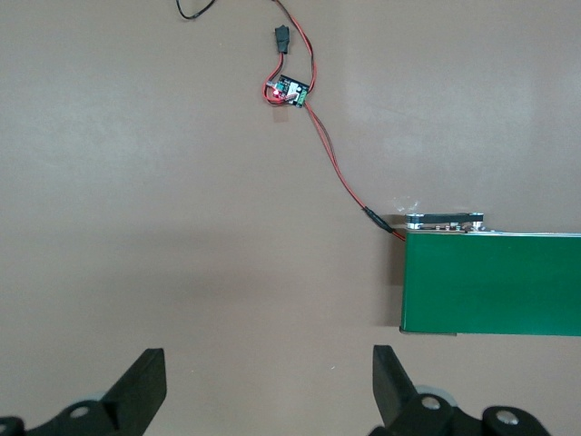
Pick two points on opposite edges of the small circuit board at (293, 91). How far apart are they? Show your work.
Real size ~ 5.0 cm
Edge pixels: (275, 84), (305, 97)
Size in pixels = sqrt((305 - 275)**2 + (97 - 84)**2) = 33 px
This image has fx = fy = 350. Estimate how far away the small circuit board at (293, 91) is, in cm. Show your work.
Depth = focal length * real size / size in pixels = 350 * 5.0 / 33 = 53.0 cm
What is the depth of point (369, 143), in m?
0.553
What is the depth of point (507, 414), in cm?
9.6
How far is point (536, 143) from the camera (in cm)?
53.9
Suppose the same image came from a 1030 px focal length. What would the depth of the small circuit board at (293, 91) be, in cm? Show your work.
Depth = focal length * real size / size in pixels = 1030 * 5.0 / 33 = 156.1 cm
